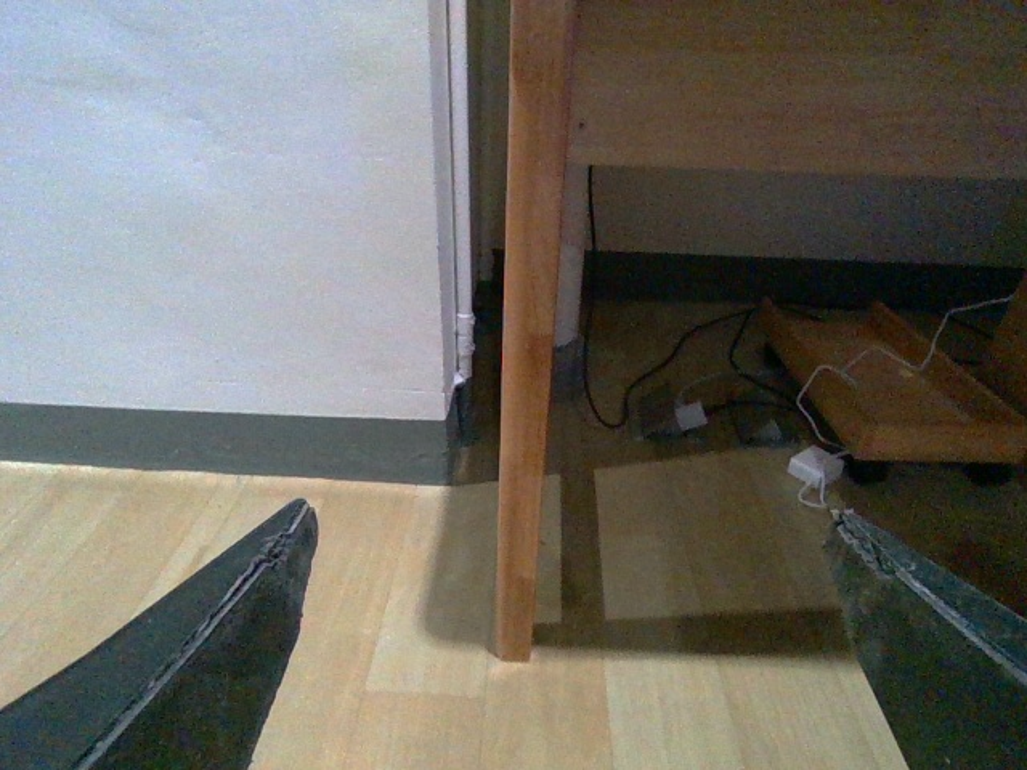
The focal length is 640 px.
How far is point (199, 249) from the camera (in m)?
0.71
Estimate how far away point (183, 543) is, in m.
0.82
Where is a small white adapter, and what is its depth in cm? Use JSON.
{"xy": [815, 466], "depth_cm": 98.6}
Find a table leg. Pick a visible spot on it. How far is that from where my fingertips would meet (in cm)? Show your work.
Where the fingertips would meet: at (569, 529), depth ≈ 10.2 cm
Table leg: at (536, 320), depth ≈ 45.7 cm
Forward = object depth - fingertip depth = 45.7 - 10.2 = 35.5 cm
Right of the fingertips ≈ 0.8 cm
Down from the fingertips ≈ -7.4 cm
Distance = sqrt(forward^2 + right^2 + down^2) = sqrt(35.5^2 + 0.8^2 + (-7.4)^2) = 36.3 cm
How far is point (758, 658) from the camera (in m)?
0.69
